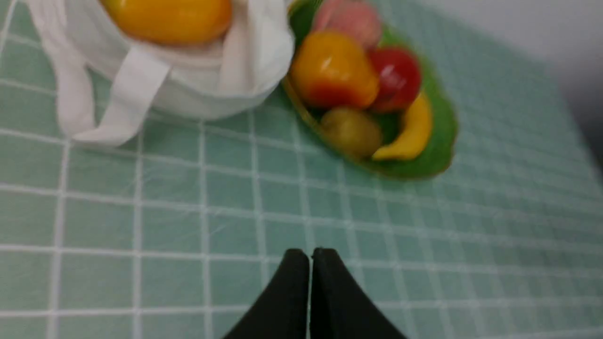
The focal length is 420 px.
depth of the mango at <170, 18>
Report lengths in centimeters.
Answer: About 34 cm.
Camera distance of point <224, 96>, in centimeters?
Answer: About 28 cm.
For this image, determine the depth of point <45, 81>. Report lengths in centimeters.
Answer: About 31 cm.
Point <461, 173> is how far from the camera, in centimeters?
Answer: About 58 cm.
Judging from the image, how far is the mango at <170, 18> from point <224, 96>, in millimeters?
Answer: About 116 mm.
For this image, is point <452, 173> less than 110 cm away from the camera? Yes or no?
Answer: Yes.
